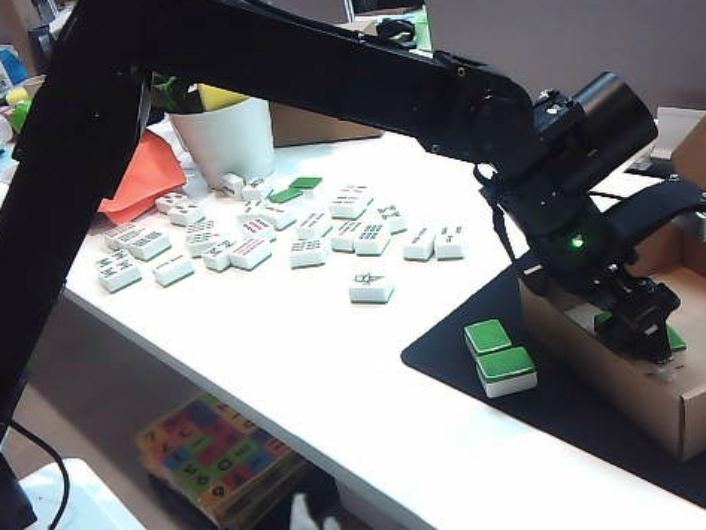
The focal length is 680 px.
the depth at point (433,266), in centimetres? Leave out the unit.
77.7
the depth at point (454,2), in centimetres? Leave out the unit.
111.2
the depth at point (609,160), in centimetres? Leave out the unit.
46.9
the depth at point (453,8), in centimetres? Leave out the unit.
111.7
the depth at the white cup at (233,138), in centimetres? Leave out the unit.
105.4
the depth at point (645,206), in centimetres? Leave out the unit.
51.1
